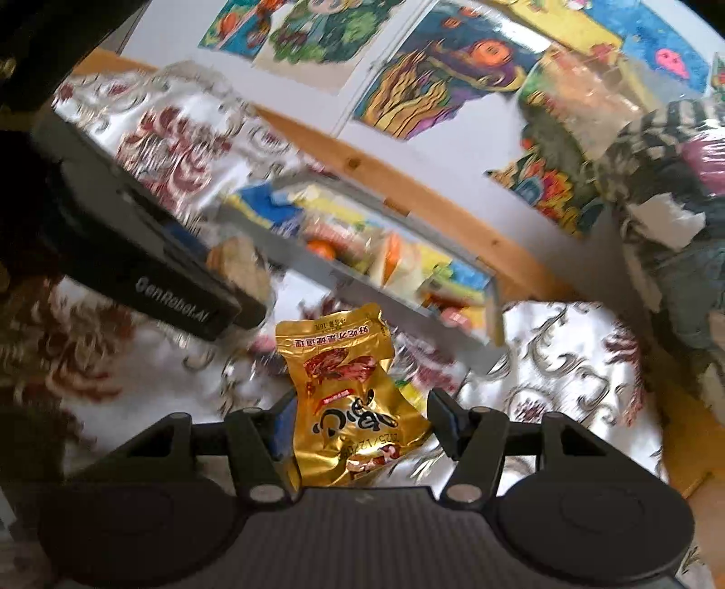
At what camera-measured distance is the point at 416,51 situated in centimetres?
52.2

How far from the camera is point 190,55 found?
62.5 cm

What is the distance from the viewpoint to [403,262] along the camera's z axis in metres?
0.33

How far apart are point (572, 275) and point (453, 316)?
0.41m

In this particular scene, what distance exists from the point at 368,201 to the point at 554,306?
0.34 meters

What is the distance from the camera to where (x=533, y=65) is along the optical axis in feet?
1.55

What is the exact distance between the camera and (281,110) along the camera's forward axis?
0.62 metres

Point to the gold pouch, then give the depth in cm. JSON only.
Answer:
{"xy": [349, 399], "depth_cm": 13.5}

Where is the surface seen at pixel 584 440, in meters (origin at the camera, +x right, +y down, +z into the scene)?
(0.057, 0.033, 0.069)

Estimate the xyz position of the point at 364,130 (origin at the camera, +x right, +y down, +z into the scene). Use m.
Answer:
(-0.004, -0.366, 0.595)

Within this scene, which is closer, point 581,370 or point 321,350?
point 321,350

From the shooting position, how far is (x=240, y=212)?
0.33 m

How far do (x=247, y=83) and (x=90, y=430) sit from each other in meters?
0.79

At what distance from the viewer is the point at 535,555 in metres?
0.04

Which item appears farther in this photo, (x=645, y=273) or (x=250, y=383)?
(x=645, y=273)

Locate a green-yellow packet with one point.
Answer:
(410, 390)

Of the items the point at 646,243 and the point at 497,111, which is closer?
the point at 646,243

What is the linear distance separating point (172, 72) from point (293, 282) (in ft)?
1.37

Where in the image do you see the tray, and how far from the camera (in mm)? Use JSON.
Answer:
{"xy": [345, 281], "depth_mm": 328}

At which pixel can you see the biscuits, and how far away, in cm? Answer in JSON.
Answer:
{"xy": [240, 267], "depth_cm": 18.2}

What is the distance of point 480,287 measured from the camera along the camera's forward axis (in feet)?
1.68
